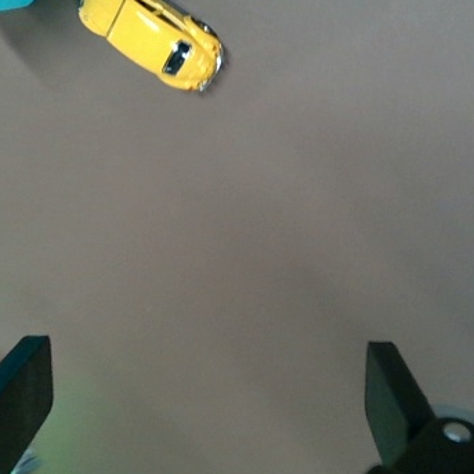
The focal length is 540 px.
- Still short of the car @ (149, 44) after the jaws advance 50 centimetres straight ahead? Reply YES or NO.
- NO
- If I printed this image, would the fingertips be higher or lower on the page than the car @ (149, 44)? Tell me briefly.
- The fingertips are lower in the image.
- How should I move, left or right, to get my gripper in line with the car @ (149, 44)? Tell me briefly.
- Left, that's it.
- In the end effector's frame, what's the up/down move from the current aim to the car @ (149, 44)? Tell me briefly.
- 12.6 centimetres up relative to the gripper axis.
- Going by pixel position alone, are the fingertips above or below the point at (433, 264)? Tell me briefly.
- The fingertips appear below the point at (433, 264) in the image.
